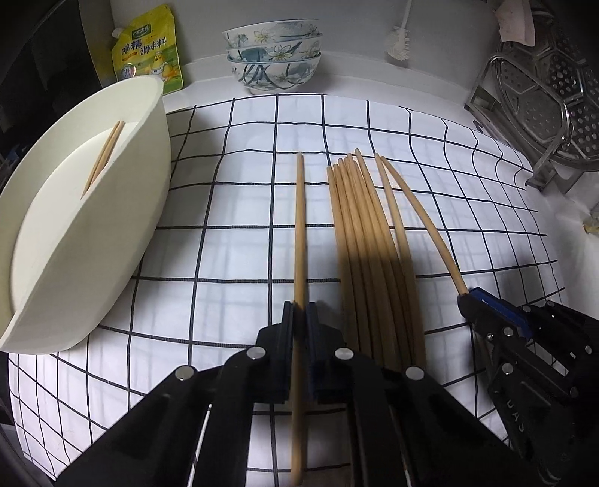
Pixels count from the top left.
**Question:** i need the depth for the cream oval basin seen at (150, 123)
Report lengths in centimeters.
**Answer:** 9.5

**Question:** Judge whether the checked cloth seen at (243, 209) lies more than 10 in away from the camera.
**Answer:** No

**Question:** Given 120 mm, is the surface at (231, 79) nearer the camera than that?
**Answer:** No

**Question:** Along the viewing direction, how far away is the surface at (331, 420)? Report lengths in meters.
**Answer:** 0.100

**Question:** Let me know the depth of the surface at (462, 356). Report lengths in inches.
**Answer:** 4.6

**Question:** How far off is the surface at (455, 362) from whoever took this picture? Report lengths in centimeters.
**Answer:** 11.5

